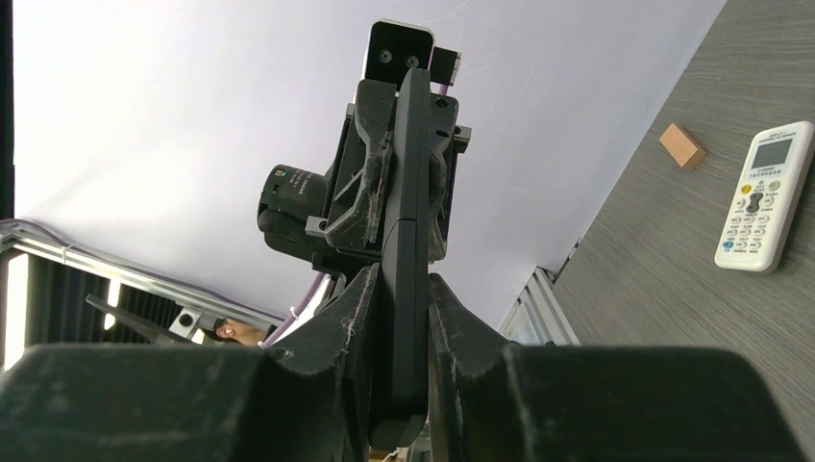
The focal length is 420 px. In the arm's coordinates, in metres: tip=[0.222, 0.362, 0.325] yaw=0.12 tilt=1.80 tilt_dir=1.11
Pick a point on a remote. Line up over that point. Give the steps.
Remote: pixel (779, 154)
Where the gripper would land: right of the picture
Gap right in the picture ≈ 0.154 m, after correcting for the viewing angle (in raw pixels, the point is left of the landing spot)
Gap up in the picture ≈ 0.214 m
Picture right, in the arm's axes = (cos(yaw), sin(yaw)) = (cos(0.12), sin(0.12)) = (0.993, 0.120)
Picture up, in the arm's axes = (-sin(yaw), cos(yaw)) = (-0.120, 0.993)
Move = gap right × picture right + gap up × picture up = 0.154 × (0.993, 0.120) + 0.214 × (-0.120, 0.993) = (0.127, 0.231) m
Target = tip + move = (0.222, 0.362) + (0.127, 0.231) = (0.349, 0.593) m
Distance to move = √(0.127² + 0.231²) = 0.264 m
Lined up already (within 0.02 m)? 0.264 ≥ 0.02, so no
